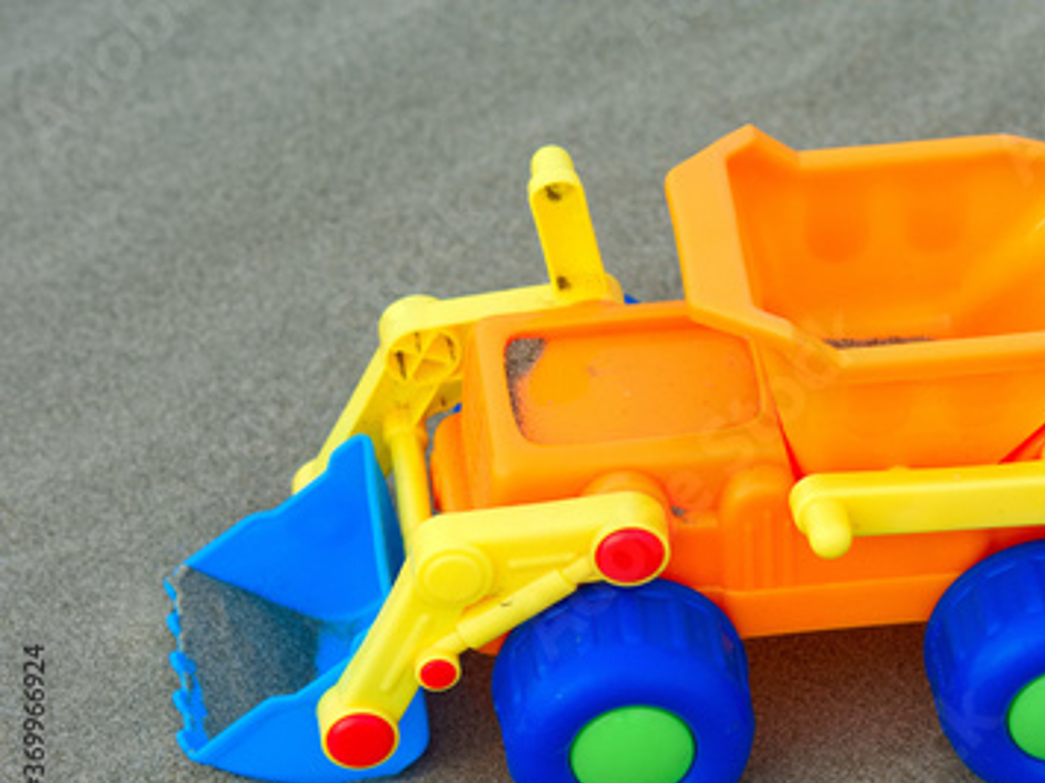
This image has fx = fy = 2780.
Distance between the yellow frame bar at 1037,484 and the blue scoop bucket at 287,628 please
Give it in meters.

They're about 0.266 m apart.

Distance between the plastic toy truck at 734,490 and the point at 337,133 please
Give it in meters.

They're about 0.382 m apart.

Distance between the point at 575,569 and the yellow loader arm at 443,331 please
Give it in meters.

They're about 0.111 m apart.

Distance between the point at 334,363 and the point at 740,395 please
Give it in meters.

They're about 0.249 m apart.

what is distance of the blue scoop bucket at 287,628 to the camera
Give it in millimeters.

The depth is 944 mm.

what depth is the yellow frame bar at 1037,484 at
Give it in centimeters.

It's about 85.4 cm away.

